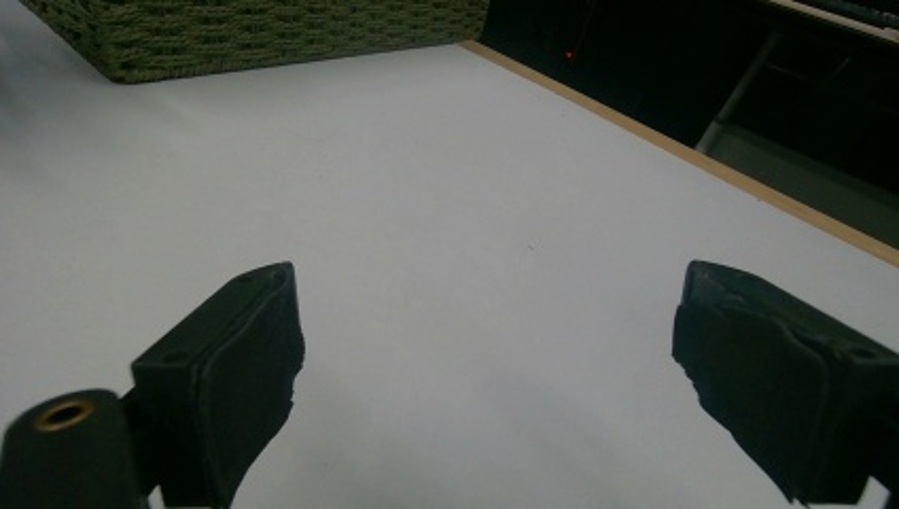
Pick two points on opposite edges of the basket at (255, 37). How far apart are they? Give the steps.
Actual size ≈ 32.4 cm
Opposite edges: (68, 42), (450, 42)
Size in the image = 450 - 68 = 382 px
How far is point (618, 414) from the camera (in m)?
0.184
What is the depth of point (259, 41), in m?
0.334
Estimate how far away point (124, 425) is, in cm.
5.7
